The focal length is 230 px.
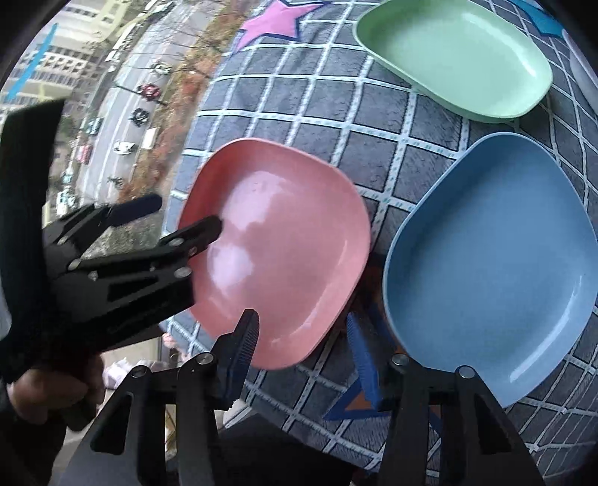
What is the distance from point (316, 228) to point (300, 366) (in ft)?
0.359

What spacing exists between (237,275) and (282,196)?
0.075 meters

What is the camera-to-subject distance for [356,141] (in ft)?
0.512

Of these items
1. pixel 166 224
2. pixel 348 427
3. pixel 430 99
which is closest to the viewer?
pixel 430 99

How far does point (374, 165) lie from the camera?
15.2 cm

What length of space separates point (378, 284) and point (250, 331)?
0.302ft

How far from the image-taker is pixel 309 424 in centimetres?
16.9

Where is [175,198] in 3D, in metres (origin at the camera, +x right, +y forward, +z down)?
(-0.147, 0.237, -0.067)

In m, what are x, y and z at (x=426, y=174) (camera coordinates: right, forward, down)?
(0.087, 0.137, -0.056)

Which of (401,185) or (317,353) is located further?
(317,353)

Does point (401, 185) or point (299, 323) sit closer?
point (401, 185)

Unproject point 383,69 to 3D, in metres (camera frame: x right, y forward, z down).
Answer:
(0.070, 0.140, -0.159)

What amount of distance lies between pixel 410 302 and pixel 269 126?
18.6 centimetres

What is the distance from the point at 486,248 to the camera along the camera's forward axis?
0.116m

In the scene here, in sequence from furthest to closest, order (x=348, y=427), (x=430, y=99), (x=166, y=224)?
(x=166, y=224) → (x=348, y=427) → (x=430, y=99)

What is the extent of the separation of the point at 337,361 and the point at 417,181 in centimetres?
14.3

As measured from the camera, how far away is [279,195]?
173 millimetres

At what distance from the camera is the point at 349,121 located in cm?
15.8

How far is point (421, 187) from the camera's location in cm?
13.9

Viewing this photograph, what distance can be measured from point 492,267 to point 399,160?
0.099m

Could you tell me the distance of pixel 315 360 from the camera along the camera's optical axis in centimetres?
16.7

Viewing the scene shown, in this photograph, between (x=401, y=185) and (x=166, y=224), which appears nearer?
(x=401, y=185)

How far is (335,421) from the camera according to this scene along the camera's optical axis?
6.26 inches

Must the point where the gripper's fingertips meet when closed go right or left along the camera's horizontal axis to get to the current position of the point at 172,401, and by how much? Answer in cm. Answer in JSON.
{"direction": "left", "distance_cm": 4.7}

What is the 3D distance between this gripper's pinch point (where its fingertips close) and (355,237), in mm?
61

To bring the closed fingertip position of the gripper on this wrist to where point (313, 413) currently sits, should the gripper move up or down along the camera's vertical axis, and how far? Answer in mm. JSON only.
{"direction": "down", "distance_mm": 100}

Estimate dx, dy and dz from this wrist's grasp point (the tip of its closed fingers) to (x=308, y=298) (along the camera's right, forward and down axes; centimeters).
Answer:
(0.4, 3.8, -0.5)
